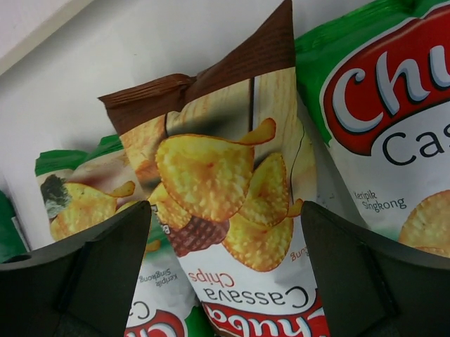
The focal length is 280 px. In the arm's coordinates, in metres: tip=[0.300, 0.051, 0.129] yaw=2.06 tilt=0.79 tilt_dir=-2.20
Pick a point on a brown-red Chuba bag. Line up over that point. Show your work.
Brown-red Chuba bag: at (232, 204)
Going straight down, the gripper lands at: (240, 196)
Error right in the picture ≈ -0.005 m
Error up in the picture ≈ -0.005 m
Picture right, in the arm's axes = (cos(yaw), sin(yaw)) = (cos(2.06), sin(2.06)) = (-0.470, 0.883)
Picture up, in the arm's axes = (-sin(yaw), cos(yaw)) = (-0.883, -0.470)
Move = error right × picture right + error up × picture up = -0.005 × (-0.470, 0.883) + (-0.005) × (-0.883, -0.470) = (0.007, -0.002) m
New position = tip + move = (0.300, 0.051) + (0.007, -0.002) = (0.307, 0.049) m
Length of the move = √(0.007² + (-0.002)²) = 0.007 m
Already lined up (within 0.02 m)? 0.007 < 0.02, so yes
